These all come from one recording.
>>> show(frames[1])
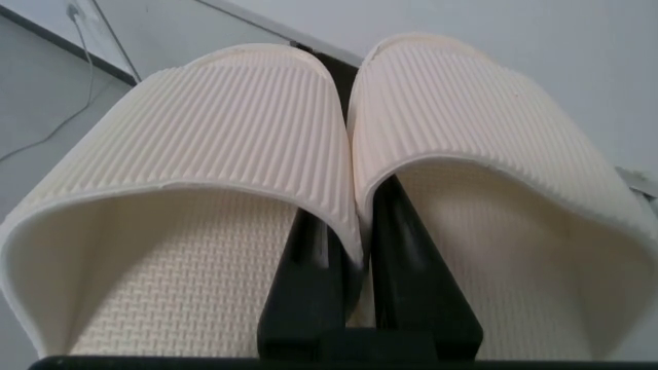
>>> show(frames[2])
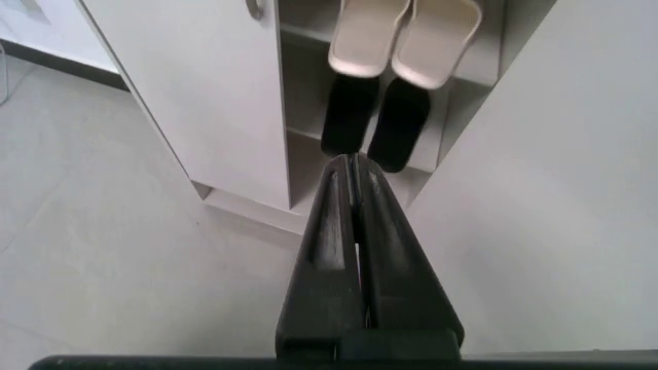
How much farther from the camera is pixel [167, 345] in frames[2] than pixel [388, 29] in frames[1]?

33.5 cm.

